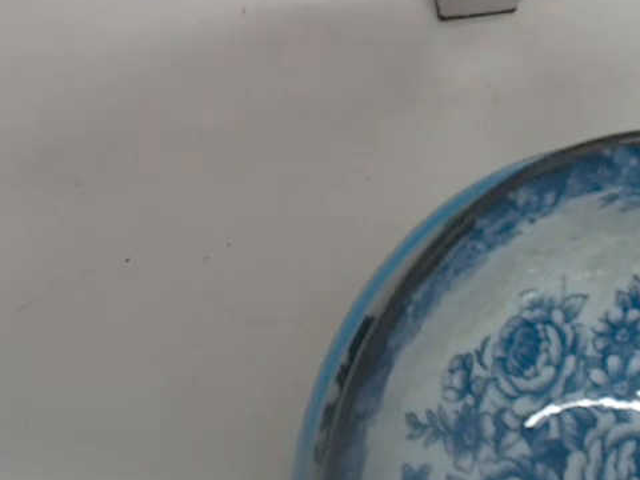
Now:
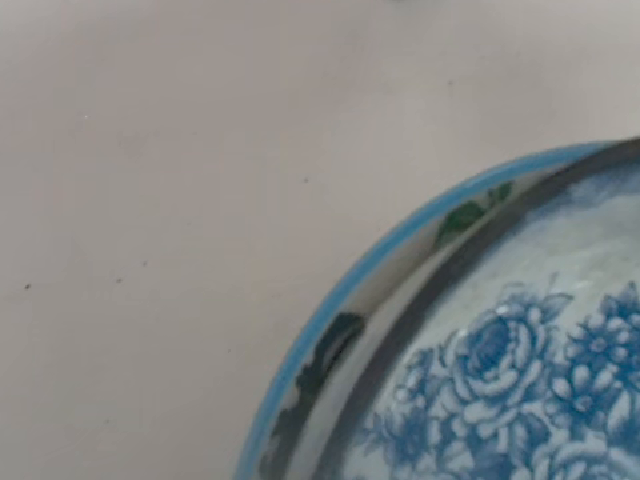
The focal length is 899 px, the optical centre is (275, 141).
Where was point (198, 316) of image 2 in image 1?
[273, 291]
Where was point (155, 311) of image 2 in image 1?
[236, 285]
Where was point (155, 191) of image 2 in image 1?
[237, 182]
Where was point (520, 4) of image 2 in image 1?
[556, 34]
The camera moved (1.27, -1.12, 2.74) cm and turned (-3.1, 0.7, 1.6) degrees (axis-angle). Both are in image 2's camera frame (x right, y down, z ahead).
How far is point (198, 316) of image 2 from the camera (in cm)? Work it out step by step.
Match in image 1: (273, 291)
Lens distortion: small, but non-square pixels can throw off triangulation
Depth ≈ 17.3 cm
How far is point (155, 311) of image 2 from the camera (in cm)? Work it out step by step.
Match in image 1: (236, 285)
Lens distortion: small, but non-square pixels can throw off triangulation
Depth ≈ 17.2 cm
